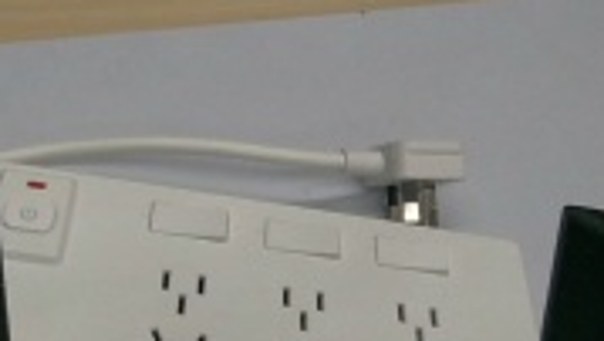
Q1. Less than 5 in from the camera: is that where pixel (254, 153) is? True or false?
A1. False

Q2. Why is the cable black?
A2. The cable isn't black; it is white.

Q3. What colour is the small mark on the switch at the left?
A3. Red

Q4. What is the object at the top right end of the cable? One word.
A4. Plug

